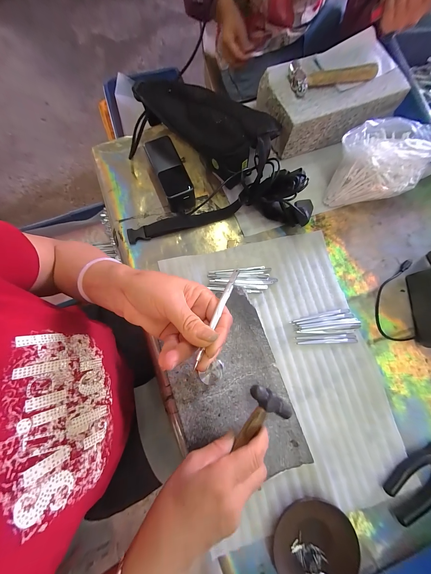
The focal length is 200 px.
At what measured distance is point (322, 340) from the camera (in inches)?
13.35

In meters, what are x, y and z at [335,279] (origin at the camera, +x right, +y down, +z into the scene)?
(0.224, -0.015, 0.367)

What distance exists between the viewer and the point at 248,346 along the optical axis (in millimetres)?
285

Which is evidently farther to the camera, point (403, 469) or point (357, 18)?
point (357, 18)

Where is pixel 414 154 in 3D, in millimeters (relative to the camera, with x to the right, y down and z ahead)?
(323, -216, 321)

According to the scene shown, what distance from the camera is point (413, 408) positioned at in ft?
1.064

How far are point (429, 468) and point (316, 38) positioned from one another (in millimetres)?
992

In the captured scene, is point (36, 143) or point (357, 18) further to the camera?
point (36, 143)

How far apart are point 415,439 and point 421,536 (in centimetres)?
12.3

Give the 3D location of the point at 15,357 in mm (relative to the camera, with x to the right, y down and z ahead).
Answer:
(-177, 62, 175)

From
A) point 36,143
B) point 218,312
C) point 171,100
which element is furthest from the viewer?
point 36,143

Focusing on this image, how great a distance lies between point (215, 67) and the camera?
688 millimetres

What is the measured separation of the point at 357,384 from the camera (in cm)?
32.8

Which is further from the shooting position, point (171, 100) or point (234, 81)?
point (234, 81)

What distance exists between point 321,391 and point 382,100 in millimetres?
541

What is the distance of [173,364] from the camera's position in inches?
6.34

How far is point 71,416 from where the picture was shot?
20.6cm

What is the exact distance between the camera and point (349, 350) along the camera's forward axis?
1.106 ft

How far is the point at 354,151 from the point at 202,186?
10.83 inches

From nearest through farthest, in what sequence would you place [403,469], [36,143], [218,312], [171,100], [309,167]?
1. [218,312]
2. [403,469]
3. [171,100]
4. [309,167]
5. [36,143]

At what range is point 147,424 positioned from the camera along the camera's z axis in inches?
14.19

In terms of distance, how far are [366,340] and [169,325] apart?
34.3cm

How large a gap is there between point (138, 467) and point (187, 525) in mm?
250
